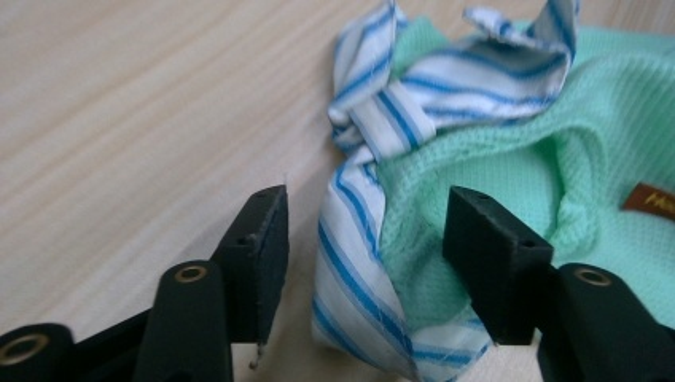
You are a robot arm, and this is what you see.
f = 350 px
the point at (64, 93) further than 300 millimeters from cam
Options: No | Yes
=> No
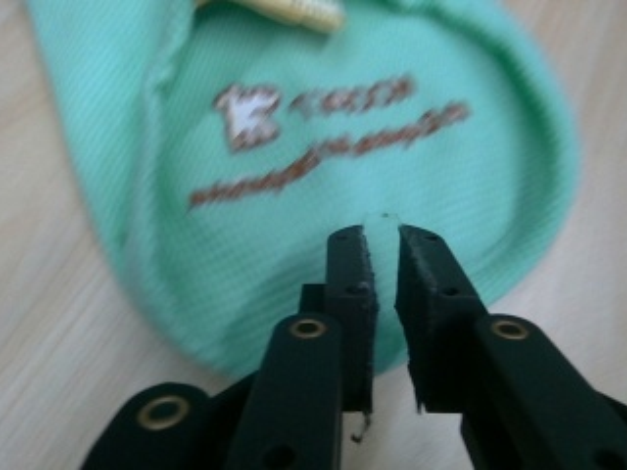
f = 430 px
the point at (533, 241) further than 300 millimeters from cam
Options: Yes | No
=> No
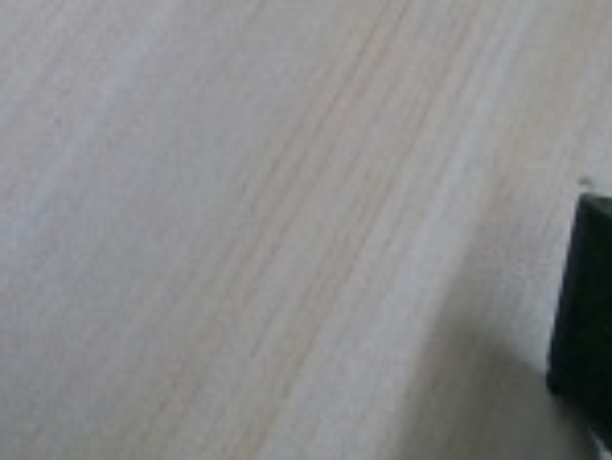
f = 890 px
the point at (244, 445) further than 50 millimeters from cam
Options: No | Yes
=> Yes
